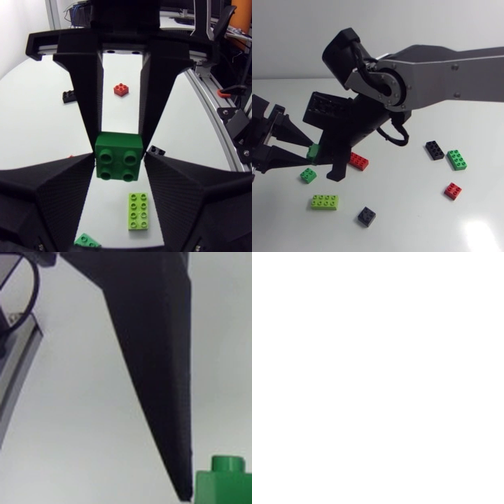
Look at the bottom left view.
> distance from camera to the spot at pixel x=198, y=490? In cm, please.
9.2cm
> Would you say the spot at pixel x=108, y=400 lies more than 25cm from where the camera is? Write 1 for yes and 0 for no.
1
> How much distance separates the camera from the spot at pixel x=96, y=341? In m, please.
0.406m
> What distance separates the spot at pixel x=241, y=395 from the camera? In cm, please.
32.7cm
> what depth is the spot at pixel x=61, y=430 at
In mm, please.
344mm
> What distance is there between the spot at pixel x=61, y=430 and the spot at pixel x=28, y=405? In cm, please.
5.4cm
